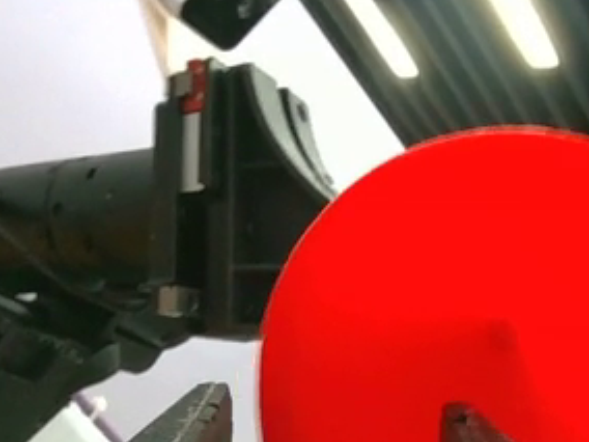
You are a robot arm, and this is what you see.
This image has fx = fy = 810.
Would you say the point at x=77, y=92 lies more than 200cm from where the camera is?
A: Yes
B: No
B
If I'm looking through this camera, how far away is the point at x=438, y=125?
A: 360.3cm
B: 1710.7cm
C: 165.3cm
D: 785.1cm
A
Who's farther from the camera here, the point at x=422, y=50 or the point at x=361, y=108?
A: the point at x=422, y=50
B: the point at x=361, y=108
A
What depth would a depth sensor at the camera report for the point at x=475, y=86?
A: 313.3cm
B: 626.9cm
A
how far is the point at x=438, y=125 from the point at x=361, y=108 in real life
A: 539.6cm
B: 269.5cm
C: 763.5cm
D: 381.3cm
B
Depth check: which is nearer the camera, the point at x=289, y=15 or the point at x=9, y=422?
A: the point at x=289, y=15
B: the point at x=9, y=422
B
